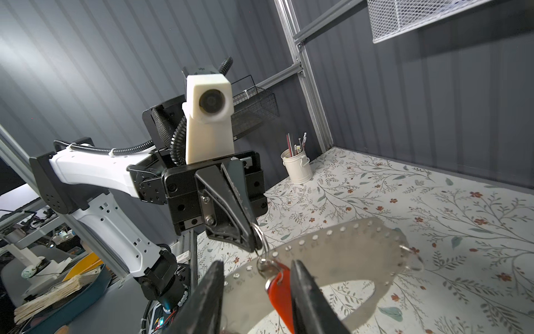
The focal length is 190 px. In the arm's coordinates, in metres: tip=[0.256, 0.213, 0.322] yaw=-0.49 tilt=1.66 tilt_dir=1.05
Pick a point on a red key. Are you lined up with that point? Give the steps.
Red key: pixel (278, 292)
Where the gripper would land if it went straight down: (269, 297)
Error right in the picture: about 0.006 m
Error up in the picture: about 0.002 m
Picture right, in the arm's axes = (cos(yaw), sin(yaw)) = (cos(-0.49), sin(-0.49)) = (0.882, -0.471)
Picture up, in the arm's axes = (-sin(yaw), cos(yaw)) = (0.471, 0.882)
Move = error right * picture right + error up * picture up = 0.006 * (0.882, -0.471) + 0.002 * (0.471, 0.882) = (0.006, -0.001) m
Target = tip + move = (0.256, 0.213) + (0.006, -0.001) = (0.262, 0.212) m
Distance to move = sqrt(0.006^2 + (-0.001)^2) = 0.006 m
Lined up (within 0.02 m)? 0.006 < 0.02, so yes
